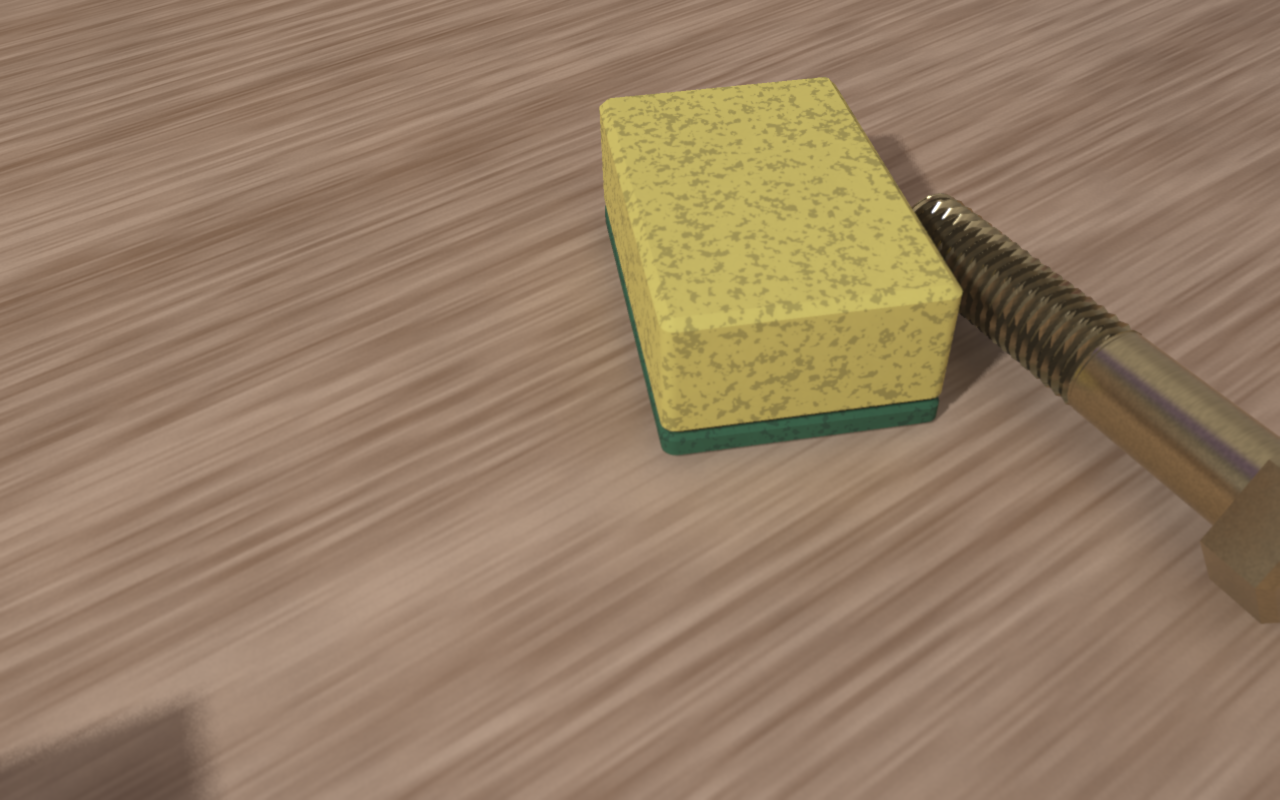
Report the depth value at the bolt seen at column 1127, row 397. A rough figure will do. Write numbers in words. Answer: twenty-one centimetres
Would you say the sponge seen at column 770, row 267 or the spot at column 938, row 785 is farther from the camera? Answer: the sponge seen at column 770, row 267
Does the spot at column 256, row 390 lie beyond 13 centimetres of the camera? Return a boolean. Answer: true
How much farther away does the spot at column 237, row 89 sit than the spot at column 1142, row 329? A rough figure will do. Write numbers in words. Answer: ten centimetres
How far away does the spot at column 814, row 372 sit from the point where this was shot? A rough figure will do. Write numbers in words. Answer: twenty-two centimetres
